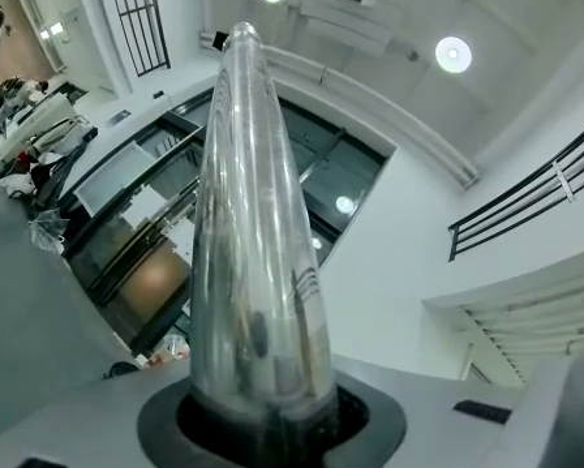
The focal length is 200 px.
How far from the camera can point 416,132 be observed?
298.6 cm

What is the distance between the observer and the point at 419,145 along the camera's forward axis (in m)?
3.103

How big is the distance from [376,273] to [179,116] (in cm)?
387.4

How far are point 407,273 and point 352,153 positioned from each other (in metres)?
2.276

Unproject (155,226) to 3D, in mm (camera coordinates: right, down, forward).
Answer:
(-1673, -125, 2110)

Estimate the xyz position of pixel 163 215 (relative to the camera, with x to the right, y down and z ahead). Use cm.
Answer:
(-160.1, -25.7, 218.1)

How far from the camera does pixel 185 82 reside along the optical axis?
299.0 cm

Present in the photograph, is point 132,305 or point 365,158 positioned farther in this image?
point 365,158

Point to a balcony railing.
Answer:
(528,204)

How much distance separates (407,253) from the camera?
2274mm

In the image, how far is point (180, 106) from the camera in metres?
3.073

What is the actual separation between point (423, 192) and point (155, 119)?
4591 millimetres

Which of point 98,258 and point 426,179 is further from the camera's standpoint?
point 426,179

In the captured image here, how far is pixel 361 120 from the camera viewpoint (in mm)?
3256

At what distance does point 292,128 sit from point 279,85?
1.017 meters

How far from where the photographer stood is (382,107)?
3014 mm

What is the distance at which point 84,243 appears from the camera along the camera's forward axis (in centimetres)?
179.5
